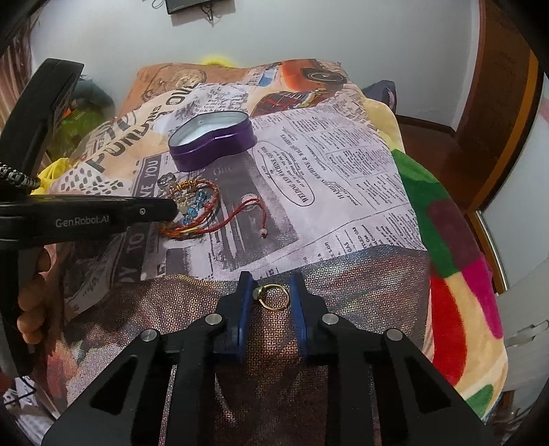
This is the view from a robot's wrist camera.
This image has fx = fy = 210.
1. Which one is more in the foreground, the point at (191, 257) or the point at (300, 378)?
point at (300, 378)
2. How far is it from the point at (257, 403) over to the point at (300, 378) in centimeters?
2.5
3. Which is closer: the point at (306, 230), the point at (248, 82)?
point at (306, 230)
